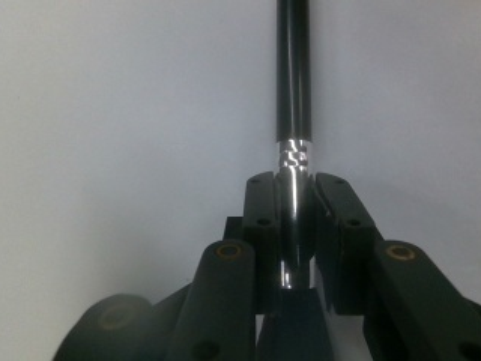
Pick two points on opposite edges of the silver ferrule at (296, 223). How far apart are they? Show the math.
Actual size ~ 4.0 cm
Endpoints: (293, 140), (299, 287)
Apparent size = sqrt((299 - 293)**2 + (287 - 140)**2) = 147 px
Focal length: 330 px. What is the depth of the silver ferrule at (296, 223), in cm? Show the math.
Depth = focal length * actual size / apparent size = 330 * 4.0 / 147 = 9.0 cm
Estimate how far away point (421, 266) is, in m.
0.064
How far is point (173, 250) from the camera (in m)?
0.122
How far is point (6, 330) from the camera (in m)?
0.130
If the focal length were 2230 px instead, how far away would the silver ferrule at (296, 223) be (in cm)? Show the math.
Depth = focal length * actual size / apparent size = 2230 * 4.0 / 147 = 60.7 cm
